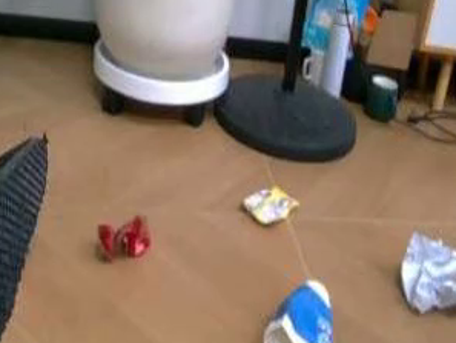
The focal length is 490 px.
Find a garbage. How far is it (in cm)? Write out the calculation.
Position in the image: (301, 331)
Edges: (263, 331), (332, 331)
Size in the image = 332 - 263 = 69 px
Physical size ≈ 11.4 cm
Depth = focal length × physical size / size in the image = 490 × 11.4 / 69 = 81.0 cm
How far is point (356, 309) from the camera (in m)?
0.898
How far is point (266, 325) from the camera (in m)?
0.841
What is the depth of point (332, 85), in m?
1.623
